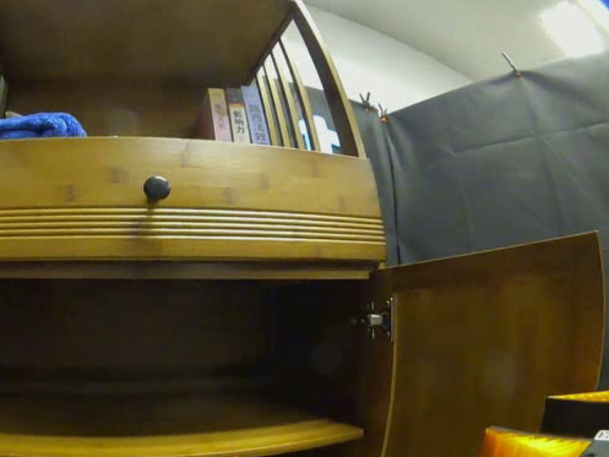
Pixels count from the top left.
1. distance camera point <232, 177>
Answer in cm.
About 40.3 centimetres.
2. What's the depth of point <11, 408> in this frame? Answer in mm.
It's 390 millimetres away.
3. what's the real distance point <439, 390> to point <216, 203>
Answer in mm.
About 316 millimetres, straight-line.
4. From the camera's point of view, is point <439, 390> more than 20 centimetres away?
yes
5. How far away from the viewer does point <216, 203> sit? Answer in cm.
The depth is 38.4 centimetres.
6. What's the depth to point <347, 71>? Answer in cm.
It's roughly 157.8 centimetres from the lens.
